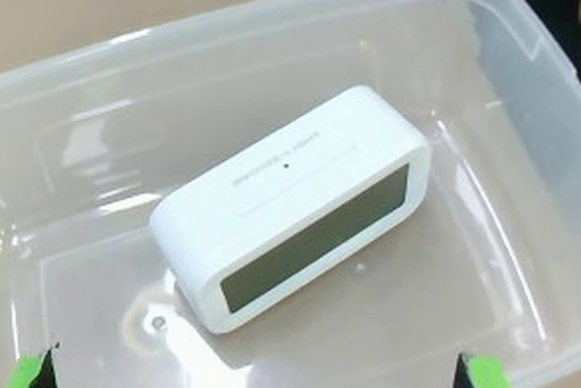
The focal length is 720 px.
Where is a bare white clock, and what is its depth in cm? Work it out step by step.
Pixel: (293, 206)
Endpoints: (176, 277), (420, 131)
Apparent size = sqrt((420 - 176)**2 + (277 - 131)**2) = 284 px
True size ~ 13.3 cm
Depth = focal length * true size / apparent size = 720 * 13.3 / 284 = 33.7 cm
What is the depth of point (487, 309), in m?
0.351
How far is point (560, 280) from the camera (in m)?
0.335
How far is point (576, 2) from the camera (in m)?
0.645
